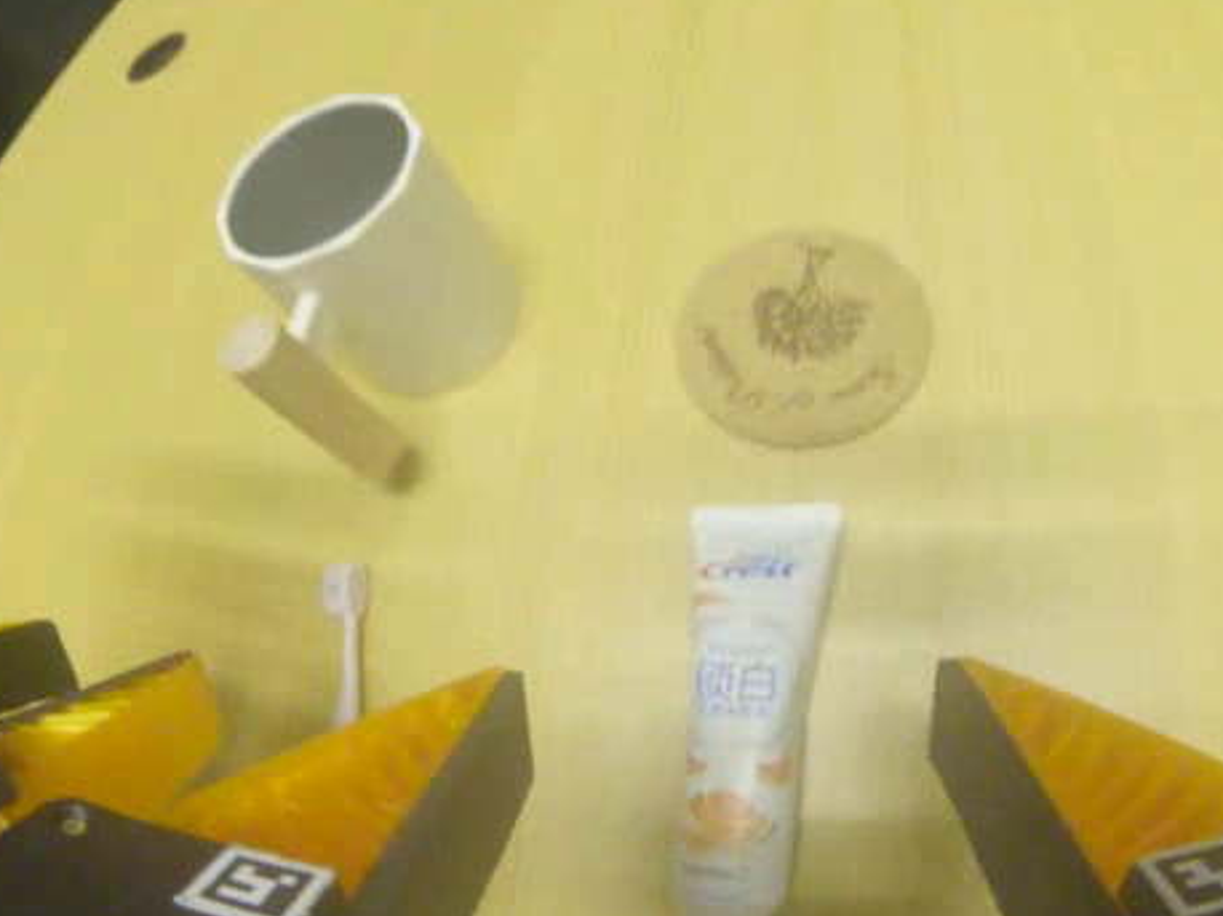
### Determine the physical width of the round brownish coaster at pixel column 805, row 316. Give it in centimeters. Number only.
8.8

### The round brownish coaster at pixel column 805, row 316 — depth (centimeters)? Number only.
30.5

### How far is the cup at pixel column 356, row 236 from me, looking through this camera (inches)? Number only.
9.4

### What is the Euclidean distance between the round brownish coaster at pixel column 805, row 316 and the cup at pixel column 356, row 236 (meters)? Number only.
0.153

